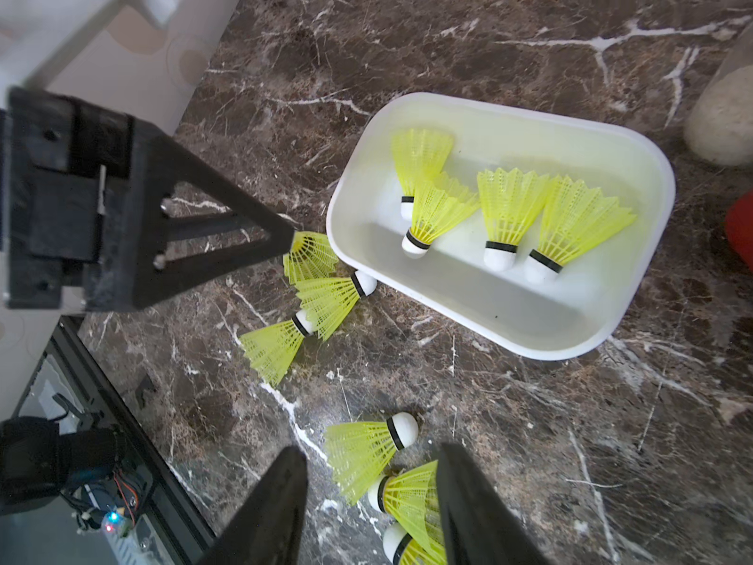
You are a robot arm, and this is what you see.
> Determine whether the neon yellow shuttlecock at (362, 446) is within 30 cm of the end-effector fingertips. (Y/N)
Y
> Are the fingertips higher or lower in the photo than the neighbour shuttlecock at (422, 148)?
The fingertips are lower in the photo.
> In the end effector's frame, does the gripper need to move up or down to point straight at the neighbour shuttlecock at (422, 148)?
The gripper should go up.
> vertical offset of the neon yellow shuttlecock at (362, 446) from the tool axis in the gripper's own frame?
Go 0.151 m down.
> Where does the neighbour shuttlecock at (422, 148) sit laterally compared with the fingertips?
About 0.044 m right.
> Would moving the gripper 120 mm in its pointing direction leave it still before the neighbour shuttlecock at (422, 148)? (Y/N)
Y
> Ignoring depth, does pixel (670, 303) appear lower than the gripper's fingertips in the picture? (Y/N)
N.
